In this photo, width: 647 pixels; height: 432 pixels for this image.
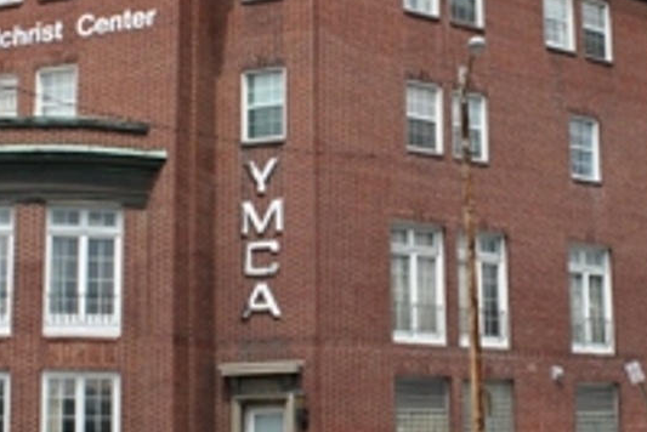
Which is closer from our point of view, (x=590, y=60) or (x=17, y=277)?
(x=17, y=277)

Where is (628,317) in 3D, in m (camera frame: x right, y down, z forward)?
(7.41, 2.46, 30.84)

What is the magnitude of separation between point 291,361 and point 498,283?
5693mm

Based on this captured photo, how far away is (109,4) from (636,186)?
13625 millimetres

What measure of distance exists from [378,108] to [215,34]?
3853mm

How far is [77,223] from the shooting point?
84.7 feet

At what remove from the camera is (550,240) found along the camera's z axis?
2987 cm

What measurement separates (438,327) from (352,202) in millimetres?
3403

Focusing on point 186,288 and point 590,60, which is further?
point 590,60

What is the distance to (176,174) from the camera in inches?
1029

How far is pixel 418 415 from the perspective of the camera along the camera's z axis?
88.6ft

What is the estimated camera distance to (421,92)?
29067mm

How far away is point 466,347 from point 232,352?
16.9 feet

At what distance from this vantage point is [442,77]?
95.9 ft

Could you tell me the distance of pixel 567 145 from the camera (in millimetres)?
30923

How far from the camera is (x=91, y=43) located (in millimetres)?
27581

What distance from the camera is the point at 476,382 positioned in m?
23.6

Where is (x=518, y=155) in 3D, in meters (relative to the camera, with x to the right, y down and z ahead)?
(4.56, -1.40, 29.82)

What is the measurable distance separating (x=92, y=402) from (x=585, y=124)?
14024mm

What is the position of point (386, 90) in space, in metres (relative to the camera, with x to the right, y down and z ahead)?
(1.39, -2.75, 28.22)
